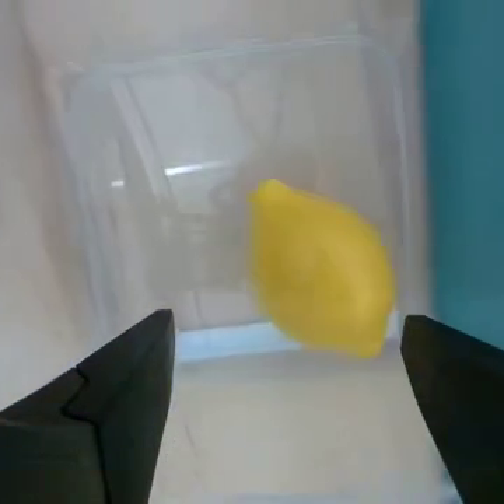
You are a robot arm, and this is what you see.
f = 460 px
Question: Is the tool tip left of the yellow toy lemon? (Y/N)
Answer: Y.

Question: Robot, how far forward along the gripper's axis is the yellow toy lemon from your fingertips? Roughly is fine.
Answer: Approx. 3 cm.

